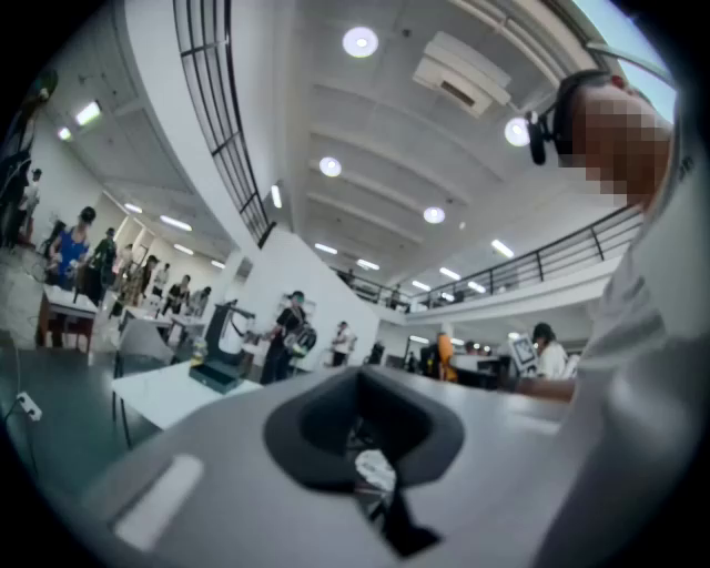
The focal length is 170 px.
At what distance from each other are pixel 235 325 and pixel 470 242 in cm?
639.0

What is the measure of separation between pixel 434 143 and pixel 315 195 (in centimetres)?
468.0

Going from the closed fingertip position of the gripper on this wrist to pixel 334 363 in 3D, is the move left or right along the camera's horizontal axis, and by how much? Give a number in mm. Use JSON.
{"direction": "left", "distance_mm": 546}

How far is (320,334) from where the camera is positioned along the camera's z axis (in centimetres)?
410.6

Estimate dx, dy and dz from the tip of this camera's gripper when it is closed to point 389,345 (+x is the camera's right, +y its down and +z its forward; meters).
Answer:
(1.544, 2.847, 7.367)

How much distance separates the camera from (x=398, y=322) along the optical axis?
6.54 metres

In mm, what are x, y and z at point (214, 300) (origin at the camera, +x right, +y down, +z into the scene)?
(-2968, 343, 2873)

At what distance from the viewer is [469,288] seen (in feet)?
23.09

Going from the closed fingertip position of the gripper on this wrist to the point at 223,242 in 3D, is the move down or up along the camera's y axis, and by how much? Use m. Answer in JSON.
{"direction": "up", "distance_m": 1.148}

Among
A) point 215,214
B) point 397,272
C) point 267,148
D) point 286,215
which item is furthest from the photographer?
point 397,272

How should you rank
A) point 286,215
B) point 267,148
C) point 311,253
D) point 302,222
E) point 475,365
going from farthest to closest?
point 302,222, point 286,215, point 311,253, point 267,148, point 475,365

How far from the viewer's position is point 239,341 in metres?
2.64

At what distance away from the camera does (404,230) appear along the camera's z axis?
689.1cm

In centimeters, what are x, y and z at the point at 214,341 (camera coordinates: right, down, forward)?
(-256.2, 103.8, 239.5)

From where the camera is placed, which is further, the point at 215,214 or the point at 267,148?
the point at 267,148

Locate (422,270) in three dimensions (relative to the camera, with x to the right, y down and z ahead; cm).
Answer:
(282.1, -58.9, 693.0)

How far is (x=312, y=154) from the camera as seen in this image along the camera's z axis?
464.2 cm

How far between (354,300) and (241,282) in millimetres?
4857

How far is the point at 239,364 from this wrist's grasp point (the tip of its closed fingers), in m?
3.78

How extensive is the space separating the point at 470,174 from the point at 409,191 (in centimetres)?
201.8

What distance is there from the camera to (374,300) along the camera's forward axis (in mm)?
7050

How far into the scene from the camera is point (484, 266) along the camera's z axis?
22.171 ft

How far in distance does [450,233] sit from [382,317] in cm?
408.1

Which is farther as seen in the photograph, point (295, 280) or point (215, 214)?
point (295, 280)

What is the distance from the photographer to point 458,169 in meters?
3.79

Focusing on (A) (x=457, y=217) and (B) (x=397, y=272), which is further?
(B) (x=397, y=272)

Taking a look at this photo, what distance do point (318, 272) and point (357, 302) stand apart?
54.24 inches
